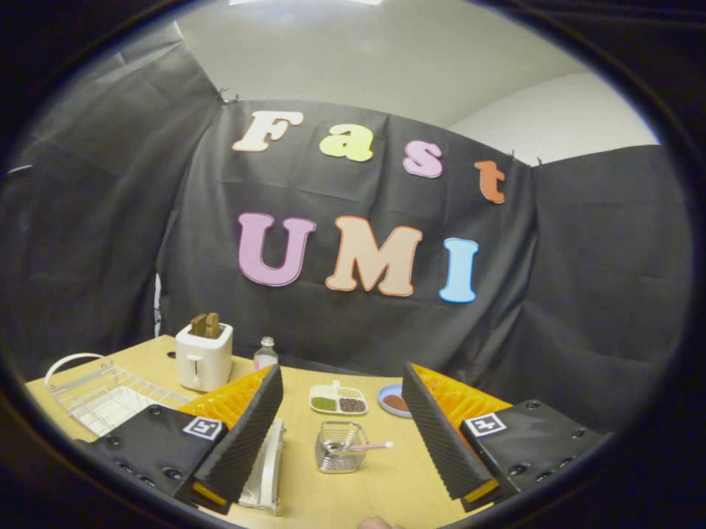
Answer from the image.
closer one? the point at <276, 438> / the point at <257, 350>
point at <276, 438>
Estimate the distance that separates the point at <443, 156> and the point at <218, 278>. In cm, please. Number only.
118.1
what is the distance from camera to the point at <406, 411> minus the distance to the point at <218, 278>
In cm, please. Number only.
-33.0
